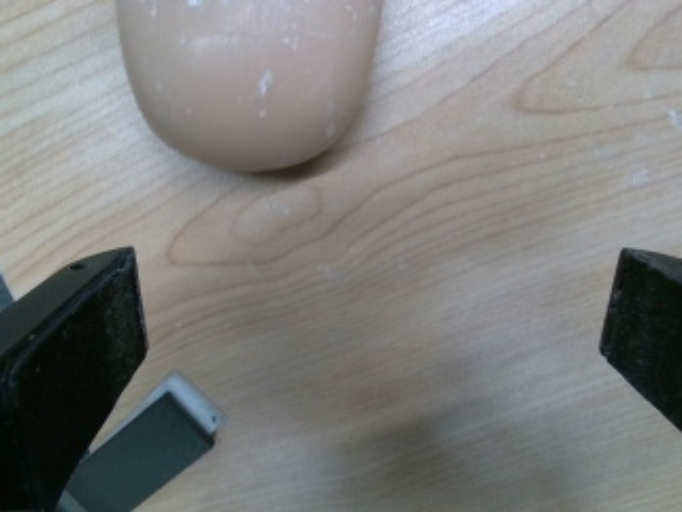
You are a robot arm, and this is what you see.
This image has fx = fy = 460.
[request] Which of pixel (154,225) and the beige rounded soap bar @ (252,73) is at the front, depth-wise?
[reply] The beige rounded soap bar @ (252,73) is nearer the lens.
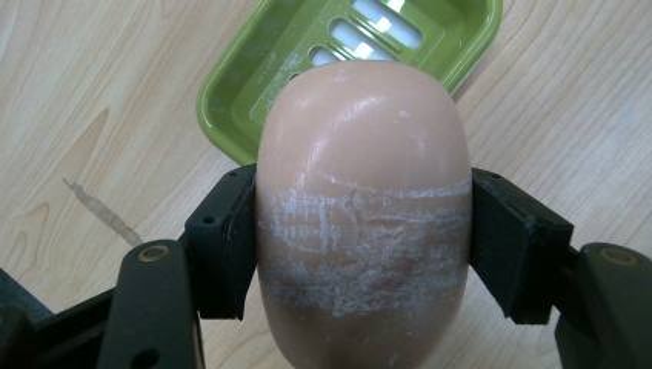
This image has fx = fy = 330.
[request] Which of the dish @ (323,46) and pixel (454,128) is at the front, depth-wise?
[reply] Pixel (454,128) is nearer the lens.
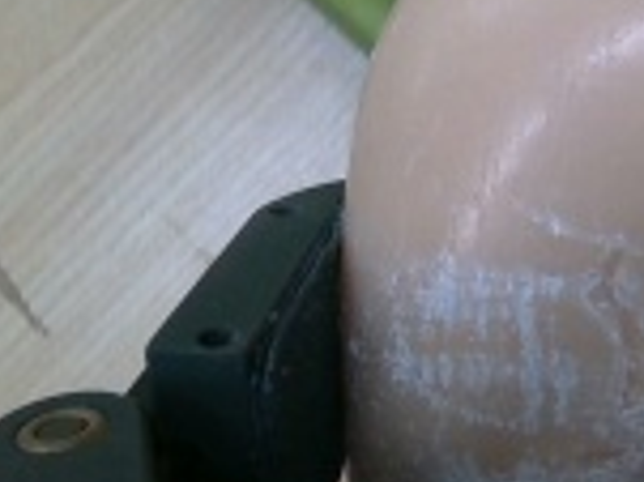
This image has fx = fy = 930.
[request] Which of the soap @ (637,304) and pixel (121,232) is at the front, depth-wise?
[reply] The soap @ (637,304) is nearer the lens.
